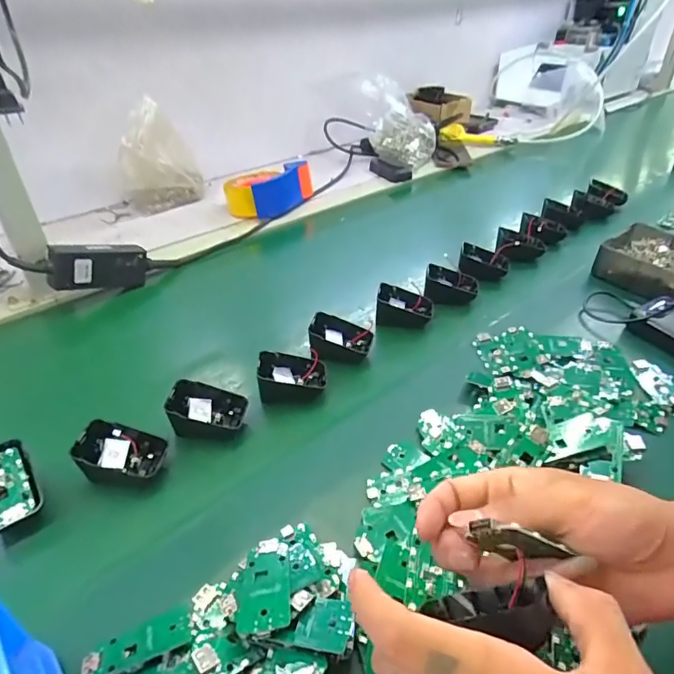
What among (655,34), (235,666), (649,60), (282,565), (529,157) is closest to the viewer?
(235,666)

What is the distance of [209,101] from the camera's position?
118.0 cm

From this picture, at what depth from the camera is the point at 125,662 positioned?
0.288m

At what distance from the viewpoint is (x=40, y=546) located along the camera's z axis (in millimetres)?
371

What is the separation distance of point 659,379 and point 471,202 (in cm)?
70.2

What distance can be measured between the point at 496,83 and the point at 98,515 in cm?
154.1

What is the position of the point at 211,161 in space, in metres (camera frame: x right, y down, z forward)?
(-0.327, -0.458, 1.265)

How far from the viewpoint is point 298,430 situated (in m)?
0.461

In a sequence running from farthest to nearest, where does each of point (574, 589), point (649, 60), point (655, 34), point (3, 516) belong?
point (649, 60)
point (655, 34)
point (3, 516)
point (574, 589)

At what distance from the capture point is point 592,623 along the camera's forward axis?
7.77 inches

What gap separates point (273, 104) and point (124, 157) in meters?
0.528

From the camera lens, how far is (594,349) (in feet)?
1.725

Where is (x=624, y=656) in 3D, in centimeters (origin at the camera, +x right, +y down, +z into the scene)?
(11.0, 12.3, 18.6)

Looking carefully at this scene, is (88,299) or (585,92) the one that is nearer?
(88,299)

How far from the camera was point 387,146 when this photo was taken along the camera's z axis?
1054mm

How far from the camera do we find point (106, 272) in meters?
0.618

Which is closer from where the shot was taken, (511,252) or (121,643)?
(121,643)

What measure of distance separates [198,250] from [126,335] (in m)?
0.185

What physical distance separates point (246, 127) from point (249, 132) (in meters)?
0.013

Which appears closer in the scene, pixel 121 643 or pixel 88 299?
pixel 121 643

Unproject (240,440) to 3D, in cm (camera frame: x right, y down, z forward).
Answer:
(-8.8, 9.5, 44.5)

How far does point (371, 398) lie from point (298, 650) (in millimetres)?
250

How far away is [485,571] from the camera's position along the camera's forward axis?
0.262 meters
